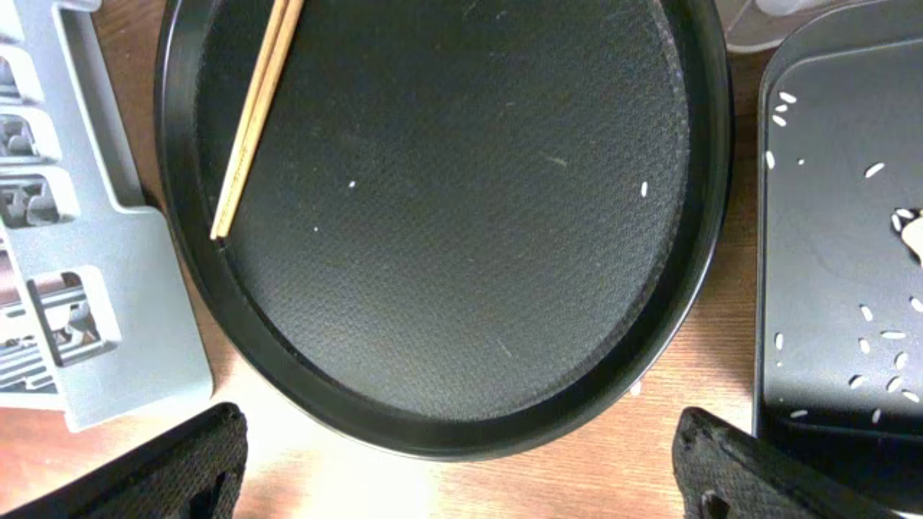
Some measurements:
Tell me the distance from the viewpoint to the black tray at (837, 216).
20.1 cm.

Tell me the distance from the viewpoint to the round tray at (433, 433).
30.7 cm.

Tell me the distance from the viewpoint to the chopsticks at (257, 116).
31.3 cm.

Up-down offset from the TCP line to the chopsticks at (257, 116), per the wrist camera?
Up 2.8 cm.

Looking at the image, is the round tray at (433, 433) situated on the gripper's left or right?
Left.

Does the black tray at (837, 216) lie on the left-hand or right-hand side of the gripper?
Right.

